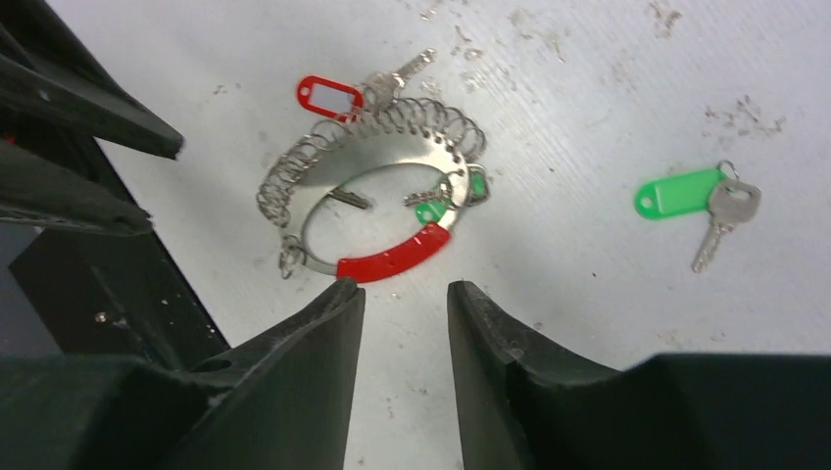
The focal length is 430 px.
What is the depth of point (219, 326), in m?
0.314
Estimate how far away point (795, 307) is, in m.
0.229
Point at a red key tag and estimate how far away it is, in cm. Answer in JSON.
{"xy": [330, 98], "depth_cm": 28.0}
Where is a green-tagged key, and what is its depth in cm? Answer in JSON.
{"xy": [673, 196], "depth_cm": 23.6}
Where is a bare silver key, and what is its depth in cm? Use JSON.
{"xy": [737, 196], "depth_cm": 23.1}
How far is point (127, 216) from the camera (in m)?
0.135
